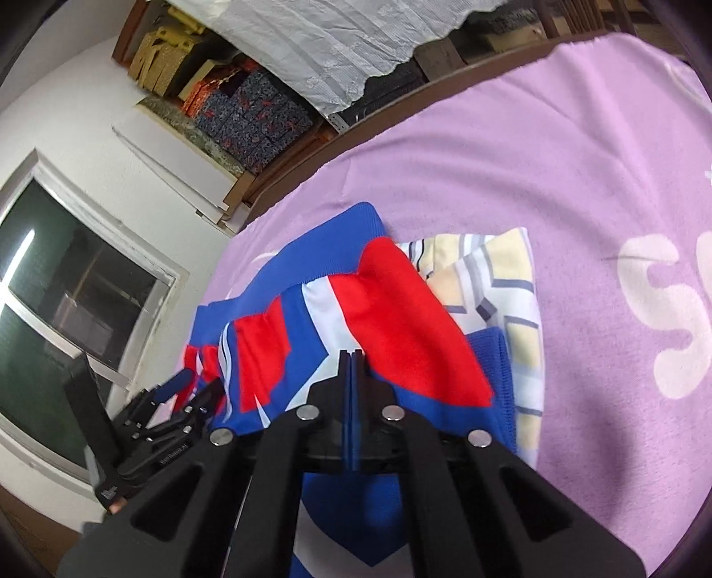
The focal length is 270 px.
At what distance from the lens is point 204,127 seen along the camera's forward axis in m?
1.112

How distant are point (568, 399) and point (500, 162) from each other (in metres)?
0.159

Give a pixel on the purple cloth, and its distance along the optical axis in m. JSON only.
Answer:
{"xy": [533, 154], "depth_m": 0.140}

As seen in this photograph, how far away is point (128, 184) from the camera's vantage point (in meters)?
0.878

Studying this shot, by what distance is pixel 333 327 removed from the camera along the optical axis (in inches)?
5.33

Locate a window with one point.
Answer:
(66, 288)

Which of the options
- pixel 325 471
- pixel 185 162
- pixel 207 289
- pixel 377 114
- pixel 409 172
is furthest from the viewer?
pixel 185 162

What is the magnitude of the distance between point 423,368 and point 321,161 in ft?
1.412

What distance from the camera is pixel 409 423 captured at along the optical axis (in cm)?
7.4

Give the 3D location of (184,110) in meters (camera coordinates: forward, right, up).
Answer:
(1.034, -0.913, 0.989)

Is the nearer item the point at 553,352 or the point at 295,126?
the point at 553,352

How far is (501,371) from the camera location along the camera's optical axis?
0.292 feet

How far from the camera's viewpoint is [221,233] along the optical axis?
125.5cm

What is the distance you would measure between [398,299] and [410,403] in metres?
0.048

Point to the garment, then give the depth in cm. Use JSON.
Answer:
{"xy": [392, 319], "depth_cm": 12.5}

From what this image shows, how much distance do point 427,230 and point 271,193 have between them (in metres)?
0.469

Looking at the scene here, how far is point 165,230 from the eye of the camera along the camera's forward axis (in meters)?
1.028

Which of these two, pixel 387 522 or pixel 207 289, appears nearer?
pixel 387 522

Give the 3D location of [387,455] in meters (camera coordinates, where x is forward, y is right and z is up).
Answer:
(0.067, 0.010, -0.046)

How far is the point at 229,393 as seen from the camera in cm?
16.9
